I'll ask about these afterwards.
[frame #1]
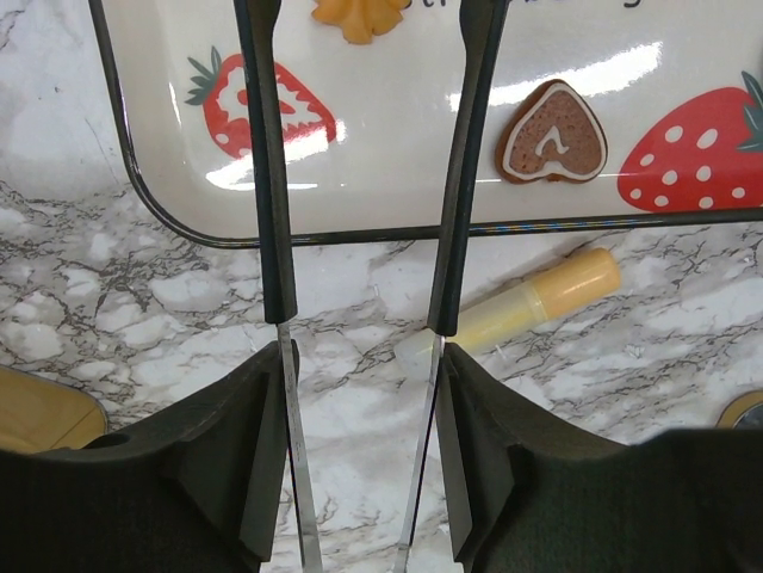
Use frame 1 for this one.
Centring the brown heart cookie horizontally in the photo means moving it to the left.
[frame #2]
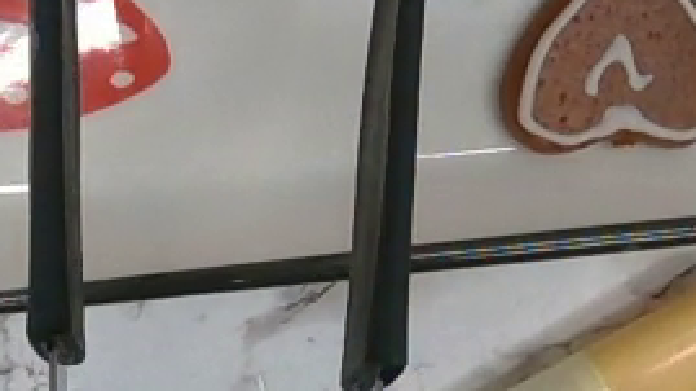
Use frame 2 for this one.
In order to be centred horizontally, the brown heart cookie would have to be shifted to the left.
